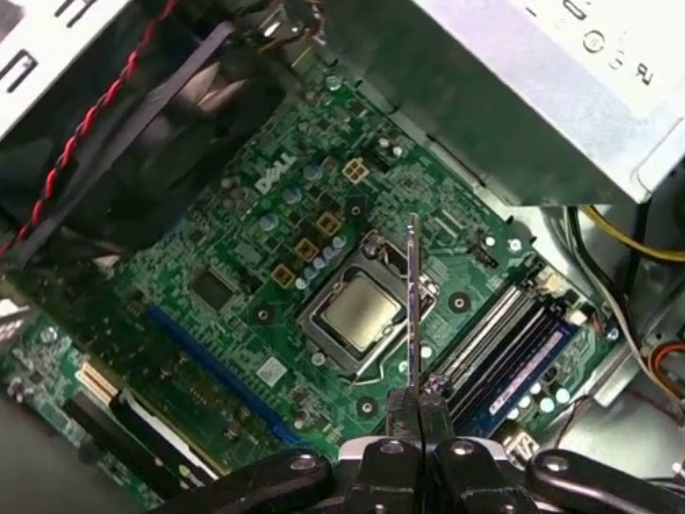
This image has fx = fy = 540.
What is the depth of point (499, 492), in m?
0.088
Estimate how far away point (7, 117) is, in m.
0.134
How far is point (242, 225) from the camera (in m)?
0.291
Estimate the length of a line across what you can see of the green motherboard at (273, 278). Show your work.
Real span: about 17.9 cm
Endpoints: (146, 403), (415, 140)
Apparent span = sqrt((415 - 146)^2 + (403 - 140)^2) = 376 px
